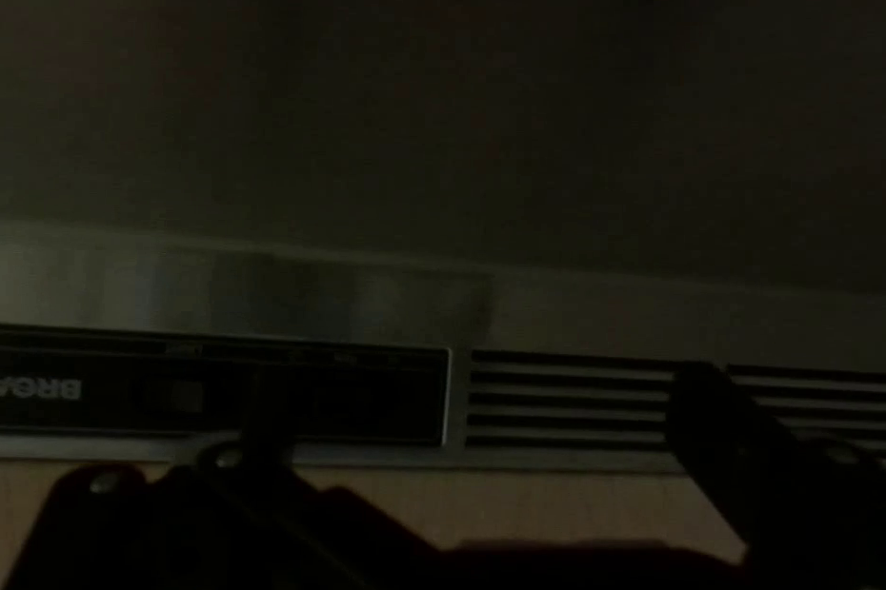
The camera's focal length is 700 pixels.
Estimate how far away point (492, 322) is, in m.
0.21
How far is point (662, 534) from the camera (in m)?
0.23
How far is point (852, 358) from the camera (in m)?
0.24
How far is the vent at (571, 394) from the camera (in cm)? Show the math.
True size: about 2.9 cm
Edges: (569, 449), (574, 356)
Apparent size = sqrt((574 - 569)^2 + (449 - 356)^2) = 93 px
Depth = focal length * true size / apparent size = 700 * 2.9 / 93 = 21.8 cm
